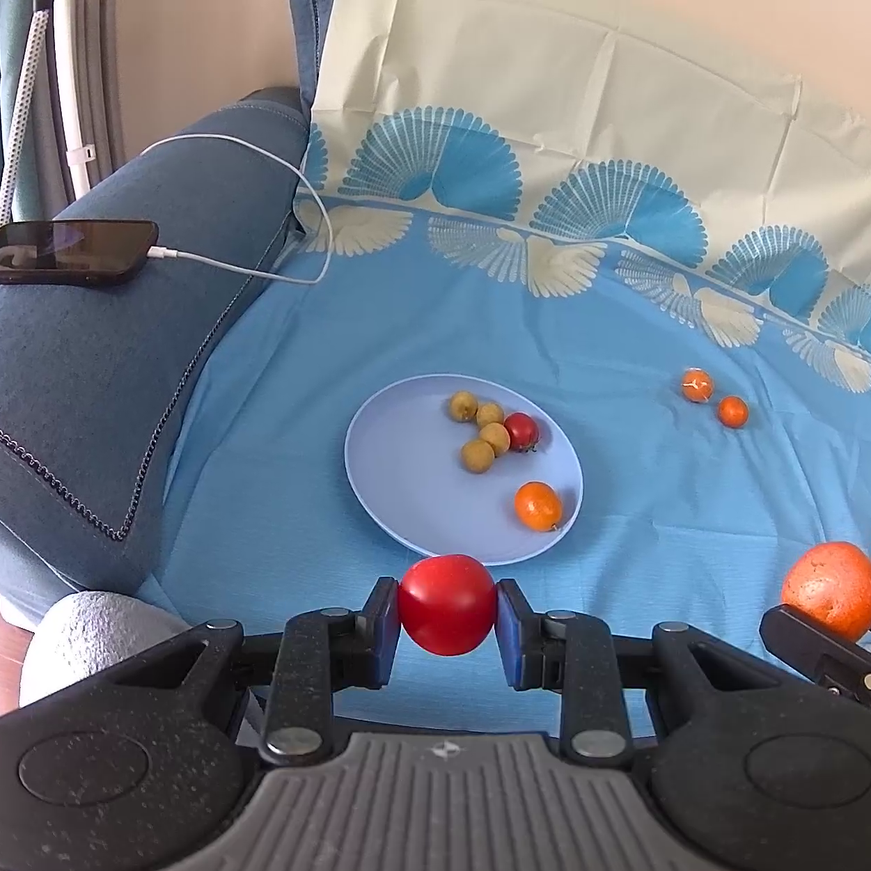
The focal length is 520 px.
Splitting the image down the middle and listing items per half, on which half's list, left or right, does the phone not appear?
Right
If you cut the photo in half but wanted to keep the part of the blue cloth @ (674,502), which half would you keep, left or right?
Right
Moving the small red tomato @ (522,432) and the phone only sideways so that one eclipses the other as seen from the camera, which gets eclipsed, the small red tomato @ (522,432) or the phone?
The small red tomato
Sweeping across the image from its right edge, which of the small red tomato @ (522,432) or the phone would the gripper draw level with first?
The small red tomato
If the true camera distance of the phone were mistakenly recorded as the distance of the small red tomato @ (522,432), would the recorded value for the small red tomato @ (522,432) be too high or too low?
Too low
